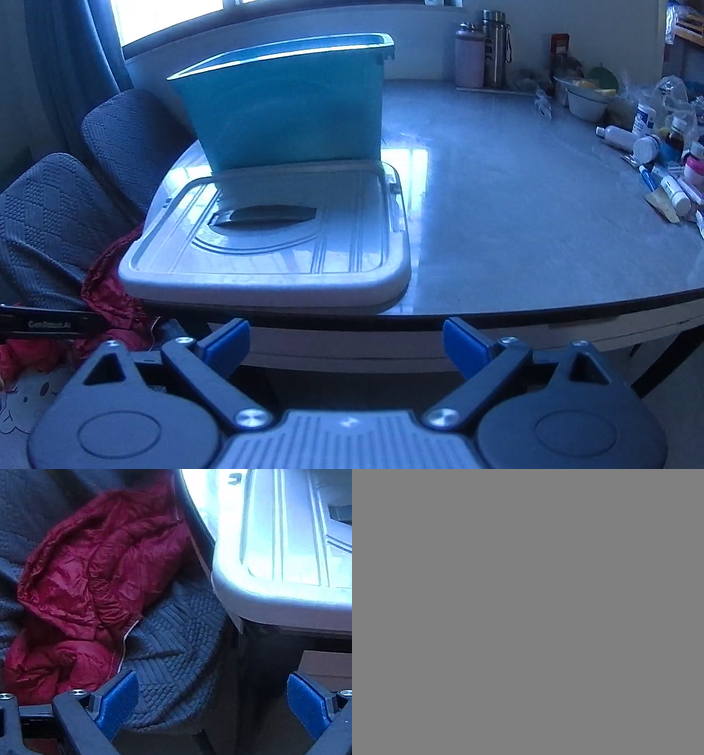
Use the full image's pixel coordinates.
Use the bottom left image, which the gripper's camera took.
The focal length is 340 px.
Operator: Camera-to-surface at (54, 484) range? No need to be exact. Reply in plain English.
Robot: It's 27 inches away.
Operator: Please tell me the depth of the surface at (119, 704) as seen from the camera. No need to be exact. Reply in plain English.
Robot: 4 inches or so.
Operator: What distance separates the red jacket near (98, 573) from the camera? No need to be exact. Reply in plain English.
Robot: 25 inches from the camera.
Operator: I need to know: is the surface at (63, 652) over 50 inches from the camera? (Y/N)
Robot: N.
